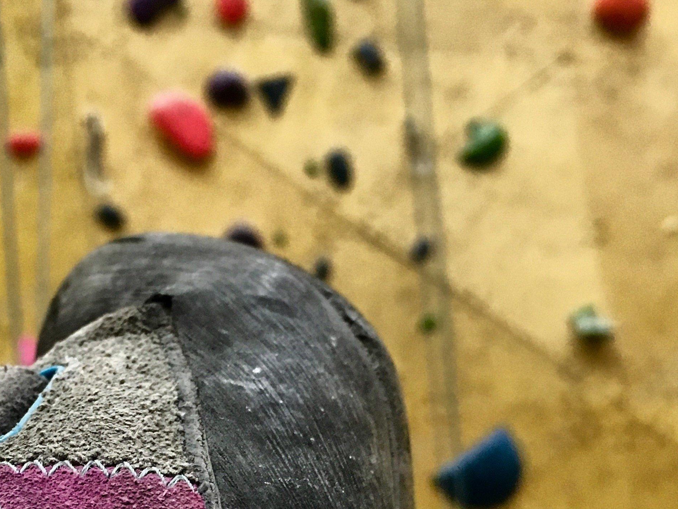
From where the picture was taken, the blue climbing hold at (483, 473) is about 407.6 cm away.
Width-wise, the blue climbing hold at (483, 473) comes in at 24.8 cm.
